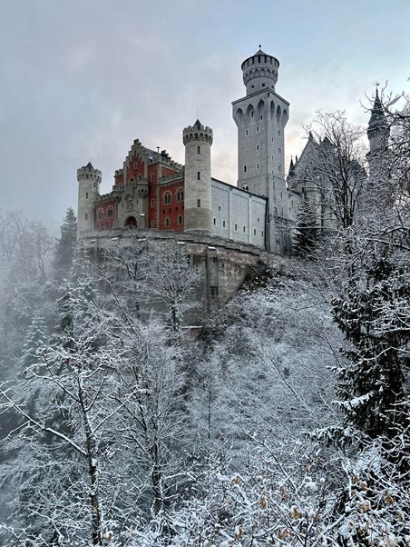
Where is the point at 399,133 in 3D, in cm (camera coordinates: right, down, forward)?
(332, -239, 793)

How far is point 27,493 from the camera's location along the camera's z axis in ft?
58.6

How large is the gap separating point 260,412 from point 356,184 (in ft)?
27.0

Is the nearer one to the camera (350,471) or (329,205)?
(350,471)

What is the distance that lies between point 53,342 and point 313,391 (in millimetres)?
14287

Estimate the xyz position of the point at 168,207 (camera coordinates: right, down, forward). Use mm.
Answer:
(-3512, -6294, 44513)

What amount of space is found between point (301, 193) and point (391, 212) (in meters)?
48.3

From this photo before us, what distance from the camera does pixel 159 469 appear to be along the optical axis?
14.8 m

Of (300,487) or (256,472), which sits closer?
(300,487)

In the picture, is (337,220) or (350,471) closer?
(350,471)

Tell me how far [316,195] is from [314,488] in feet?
174

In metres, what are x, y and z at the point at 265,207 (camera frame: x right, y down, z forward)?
(6.85, -7.47, 52.82)

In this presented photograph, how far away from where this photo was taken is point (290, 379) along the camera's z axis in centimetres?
1542

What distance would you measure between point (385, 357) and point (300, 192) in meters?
51.6

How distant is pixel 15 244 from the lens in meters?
55.7

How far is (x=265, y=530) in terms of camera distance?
513 cm

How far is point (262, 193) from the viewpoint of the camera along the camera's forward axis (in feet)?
176

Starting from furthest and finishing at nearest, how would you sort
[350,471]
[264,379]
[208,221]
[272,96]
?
1. [272,96]
2. [208,221]
3. [264,379]
4. [350,471]

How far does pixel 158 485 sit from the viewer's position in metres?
11.4

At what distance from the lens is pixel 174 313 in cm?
2543

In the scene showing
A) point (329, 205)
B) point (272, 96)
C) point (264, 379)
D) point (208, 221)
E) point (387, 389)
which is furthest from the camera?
point (272, 96)

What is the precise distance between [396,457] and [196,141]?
38124 mm

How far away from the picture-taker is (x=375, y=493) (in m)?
6.21
